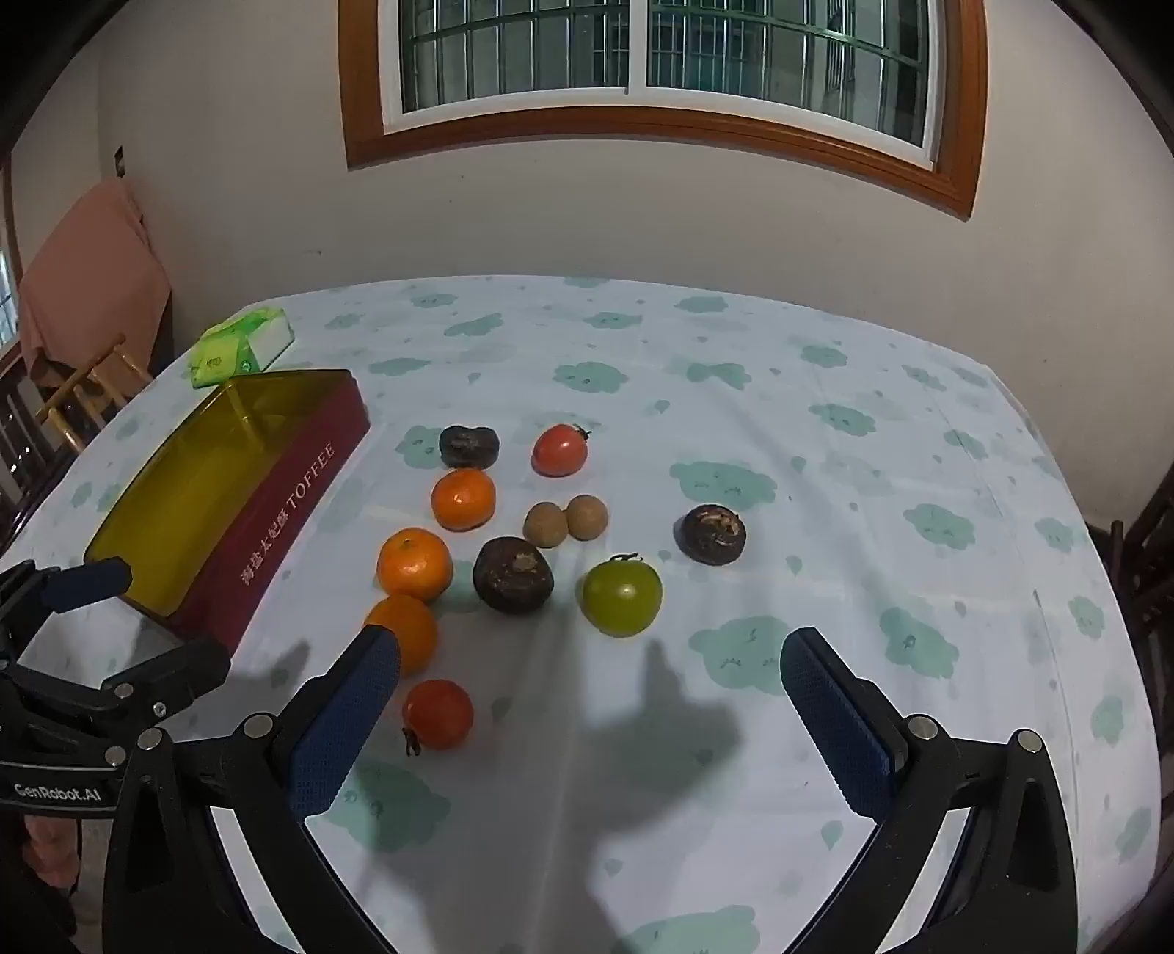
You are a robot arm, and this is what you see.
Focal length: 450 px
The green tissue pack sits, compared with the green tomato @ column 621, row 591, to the left in the photo.
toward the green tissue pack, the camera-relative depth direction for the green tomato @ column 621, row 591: farther
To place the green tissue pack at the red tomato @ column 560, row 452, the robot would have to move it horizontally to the right in the image.
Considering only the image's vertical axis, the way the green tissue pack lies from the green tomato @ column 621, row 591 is up.
